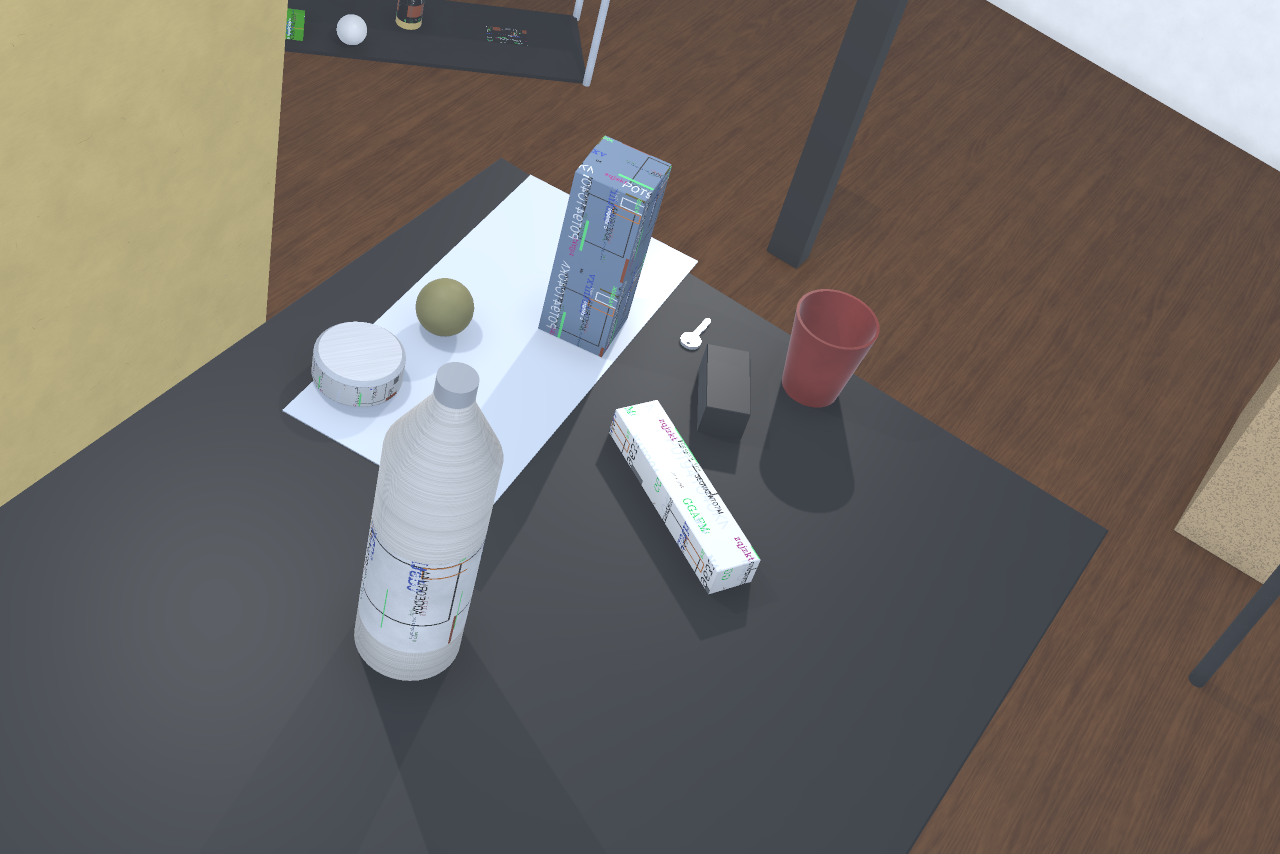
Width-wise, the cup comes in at 0.07 m.
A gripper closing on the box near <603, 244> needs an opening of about 0.08 m.
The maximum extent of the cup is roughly 0.12 m.
